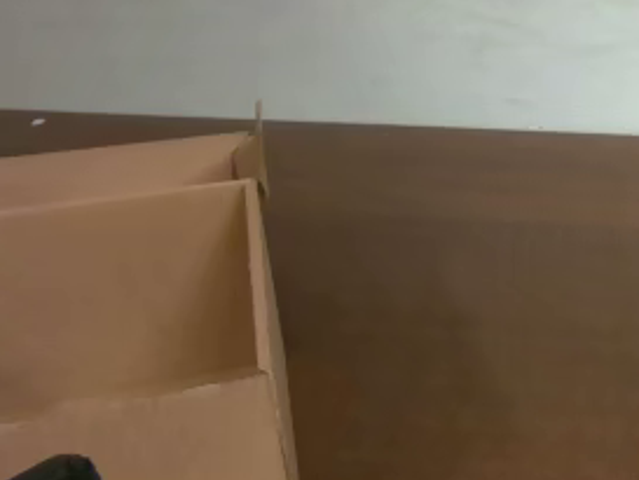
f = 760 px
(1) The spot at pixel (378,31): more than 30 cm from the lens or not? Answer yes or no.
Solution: Yes.
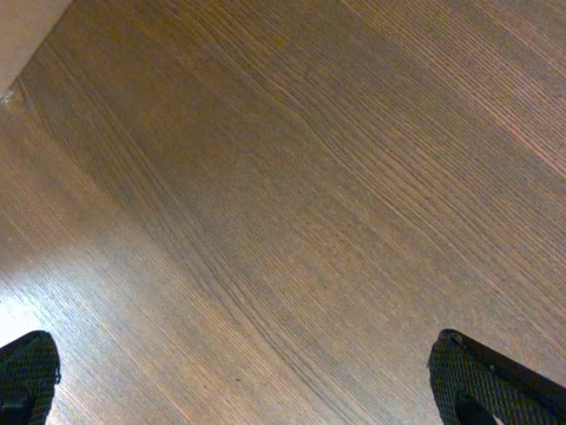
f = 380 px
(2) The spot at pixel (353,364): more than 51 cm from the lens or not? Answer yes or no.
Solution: No.
